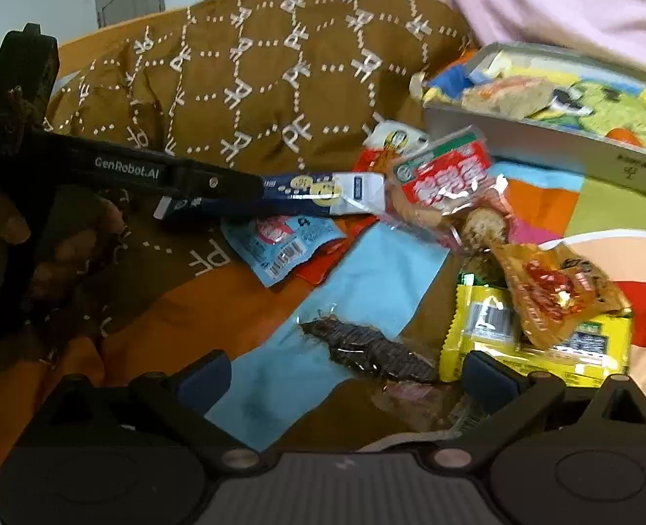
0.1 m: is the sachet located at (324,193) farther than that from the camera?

yes

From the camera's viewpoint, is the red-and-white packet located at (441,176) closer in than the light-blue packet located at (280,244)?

yes

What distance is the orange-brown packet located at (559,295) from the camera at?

15.3 cm

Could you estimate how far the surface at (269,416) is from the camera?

16.4 cm

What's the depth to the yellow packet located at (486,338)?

16.2 cm

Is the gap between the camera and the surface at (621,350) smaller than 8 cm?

no

